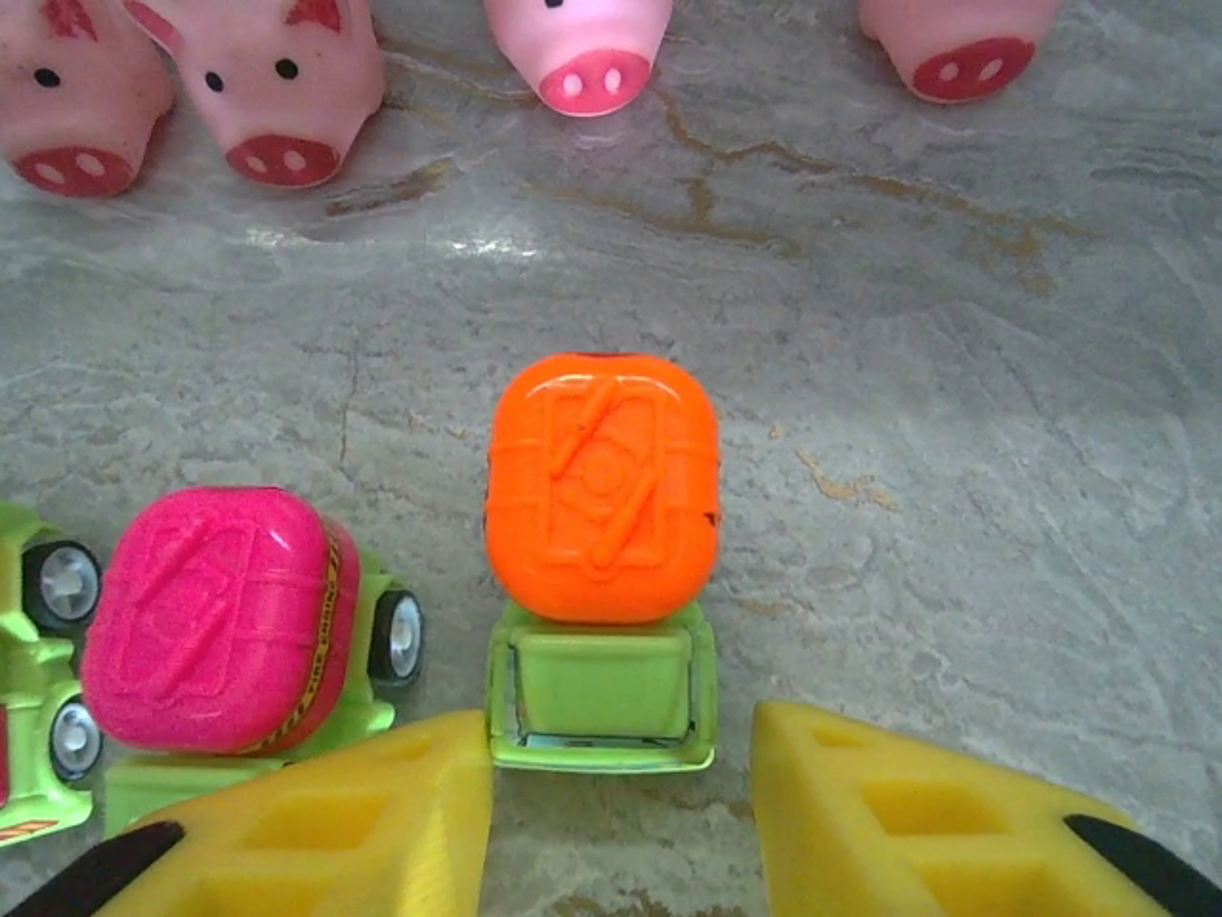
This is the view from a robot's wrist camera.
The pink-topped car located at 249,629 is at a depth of 7.9cm.
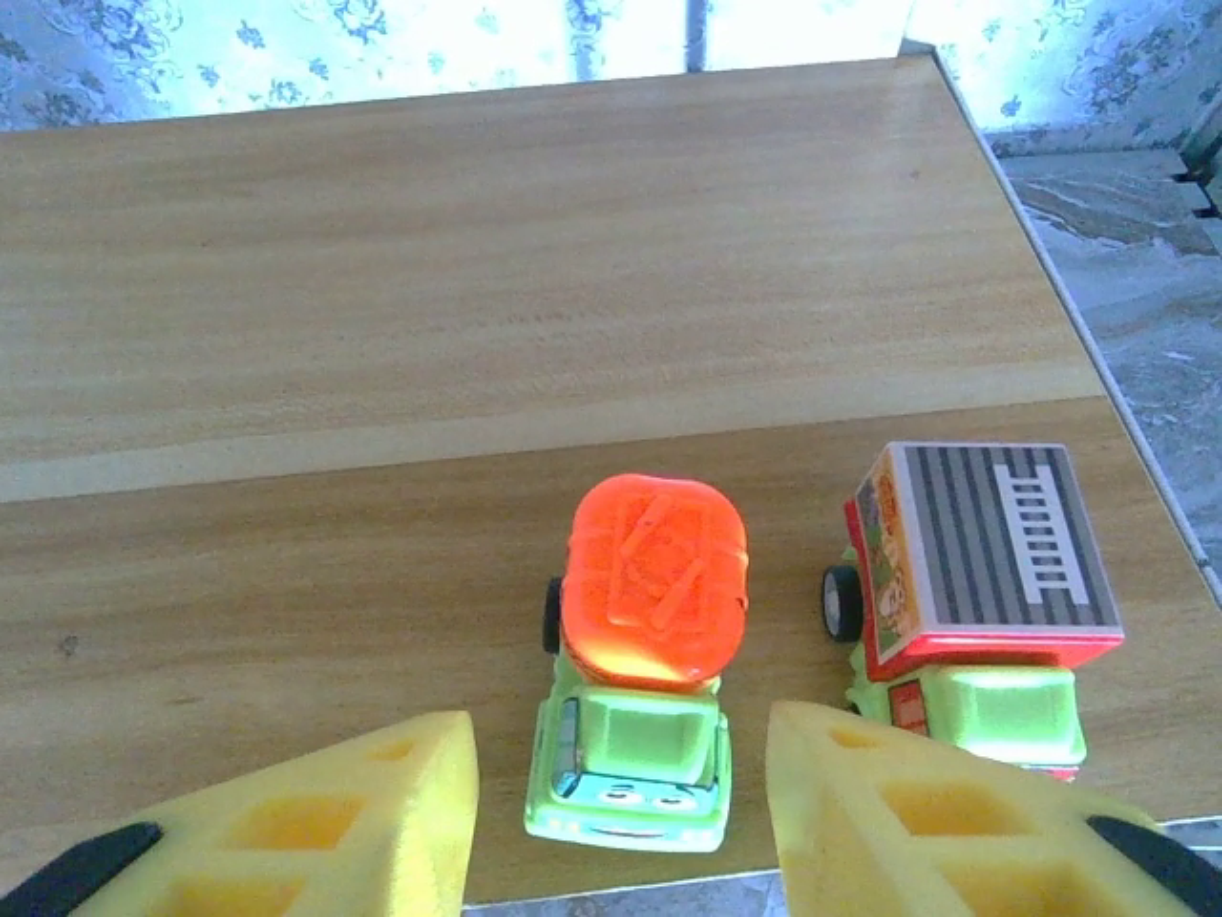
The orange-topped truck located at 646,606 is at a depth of 9.6cm.
